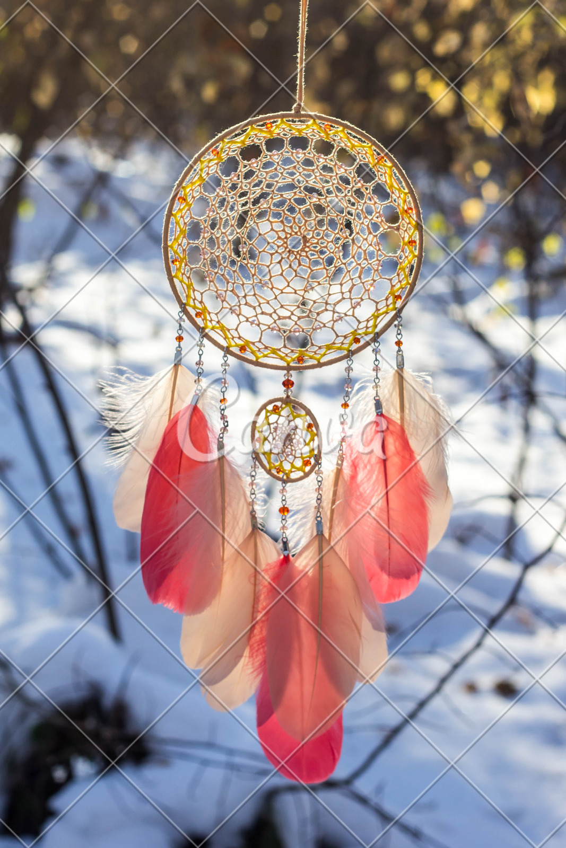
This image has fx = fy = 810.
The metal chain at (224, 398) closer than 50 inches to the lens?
yes

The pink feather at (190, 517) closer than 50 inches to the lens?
yes

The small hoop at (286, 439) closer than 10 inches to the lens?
no

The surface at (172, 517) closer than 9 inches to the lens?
no

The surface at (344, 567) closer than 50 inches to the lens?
yes

